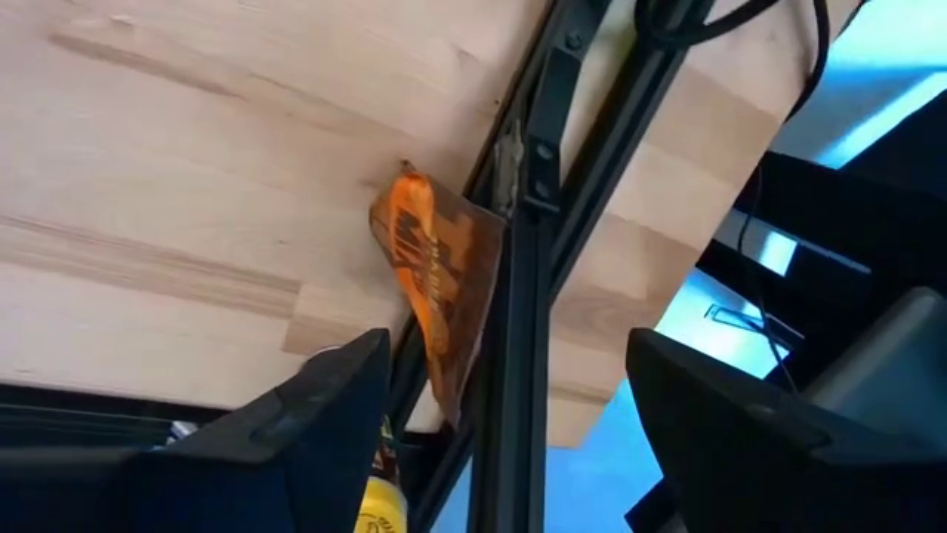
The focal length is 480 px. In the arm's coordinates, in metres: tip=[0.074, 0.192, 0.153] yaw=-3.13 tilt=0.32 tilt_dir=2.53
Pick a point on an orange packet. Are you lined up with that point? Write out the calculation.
Orange packet: at (438, 234)
Where the gripper would land: (442, 203)
Error right in the picture ≈ -0.003 m
Error up in the picture ≈ -0.010 m
Picture right, in the arm's axes = (cos(yaw), sin(yaw)) = (cos(-3.13), sin(-3.13)) = (-1.000, -0.012)
Picture up, in the arm's axes = (-sin(yaw), cos(yaw)) = (0.012, -1.000)
Move = error right × picture right + error up × picture up = -0.003 × (-1.000, -0.012) + (-0.010) × (0.012, -1.000) = (0.003, 0.010) m
Target = tip + move = (0.074, 0.192) + (0.003, 0.010) = (0.077, 0.202) m
Distance to move = √(0.003² + 0.010²) = 0.010 m
Lined up (within 0.02 m)? 0.010 < 0.02, so yes
